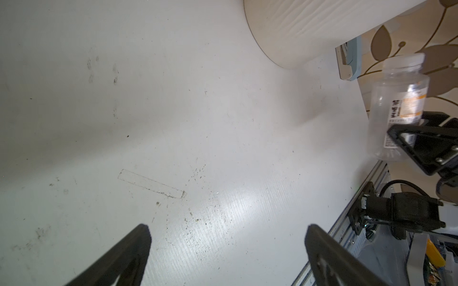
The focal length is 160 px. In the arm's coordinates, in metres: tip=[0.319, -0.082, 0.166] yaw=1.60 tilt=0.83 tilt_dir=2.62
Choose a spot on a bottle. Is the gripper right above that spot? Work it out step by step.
Bottle: at (398, 91)
Where the gripper would land: (171, 203)
Offset right in the picture: about 0.278 m
Offset up in the picture: about 0.149 m
Picture right, in the arm's axes = (cos(yaw), sin(yaw)) = (cos(1.60), sin(1.60)) = (-0.029, 1.000)
Picture up, in the arm's axes = (-sin(yaw), cos(yaw)) = (-1.000, -0.029)
Move = offset right * picture right + offset up * picture up = 0.278 * (-0.029, 1.000) + 0.149 * (-1.000, -0.029) = (-0.157, 0.274) m
Target = tip + move = (0.319, -0.082) + (-0.157, 0.274) = (0.162, 0.192) m
Distance to move = sqrt((-0.157)^2 + 0.274^2) = 0.316 m
Lined up (within 0.02 m)? 0.316 >= 0.02, so no
